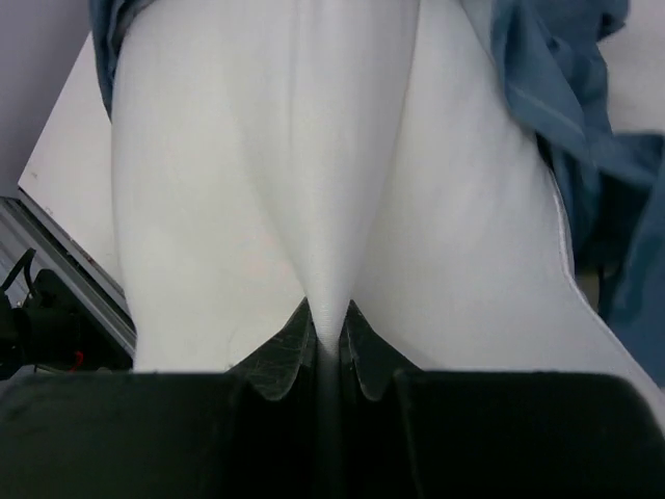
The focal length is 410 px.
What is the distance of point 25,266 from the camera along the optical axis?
0.53 metres

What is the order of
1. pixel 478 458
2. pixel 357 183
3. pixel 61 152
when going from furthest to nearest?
pixel 61 152 > pixel 357 183 > pixel 478 458

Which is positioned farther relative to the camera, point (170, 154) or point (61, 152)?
point (61, 152)

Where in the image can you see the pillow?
(208, 156)

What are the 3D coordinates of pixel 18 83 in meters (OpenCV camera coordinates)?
(-0.434, -0.229, 0.562)

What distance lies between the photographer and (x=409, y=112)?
225mm

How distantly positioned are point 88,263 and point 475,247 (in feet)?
1.56

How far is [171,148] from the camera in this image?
0.766 feet

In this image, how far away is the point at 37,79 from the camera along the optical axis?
576mm

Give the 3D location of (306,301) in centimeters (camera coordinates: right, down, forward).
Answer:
(-0.8, 1.8, 13.7)

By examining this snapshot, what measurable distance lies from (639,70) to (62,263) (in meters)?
0.62

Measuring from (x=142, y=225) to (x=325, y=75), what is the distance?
131 mm

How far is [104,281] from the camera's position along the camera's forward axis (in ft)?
1.60

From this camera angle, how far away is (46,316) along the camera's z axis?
1.459 feet

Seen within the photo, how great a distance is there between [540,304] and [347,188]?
117mm

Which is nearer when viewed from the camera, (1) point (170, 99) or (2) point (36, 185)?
(1) point (170, 99)

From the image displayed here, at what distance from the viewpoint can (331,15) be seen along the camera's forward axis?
0.699 ft

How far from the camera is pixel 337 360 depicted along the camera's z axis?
10.2 centimetres
